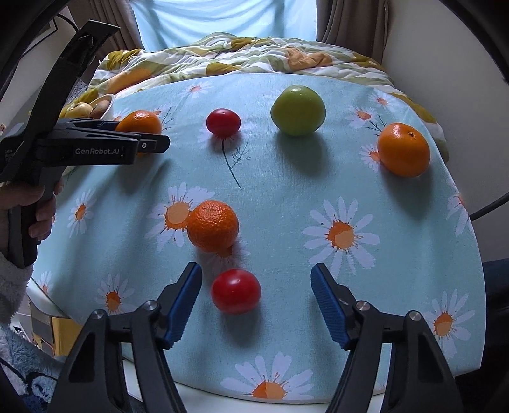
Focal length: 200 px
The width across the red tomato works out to three centimetres.
